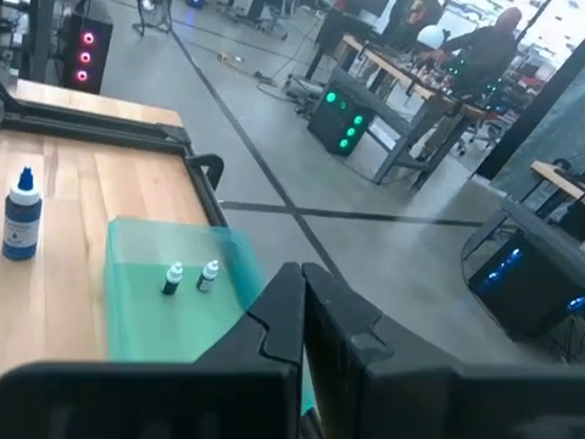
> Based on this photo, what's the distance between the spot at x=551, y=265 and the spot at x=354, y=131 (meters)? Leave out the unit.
1.97
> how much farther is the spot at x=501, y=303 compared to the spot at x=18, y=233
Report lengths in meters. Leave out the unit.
2.30
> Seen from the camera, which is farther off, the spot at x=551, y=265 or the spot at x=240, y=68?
spot at x=240, y=68
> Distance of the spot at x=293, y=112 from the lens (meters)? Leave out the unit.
4.29
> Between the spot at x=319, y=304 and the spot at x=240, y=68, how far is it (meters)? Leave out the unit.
5.02
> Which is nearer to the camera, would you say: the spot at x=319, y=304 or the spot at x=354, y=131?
spot at x=319, y=304
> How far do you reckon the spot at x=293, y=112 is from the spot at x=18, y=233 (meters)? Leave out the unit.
4.07
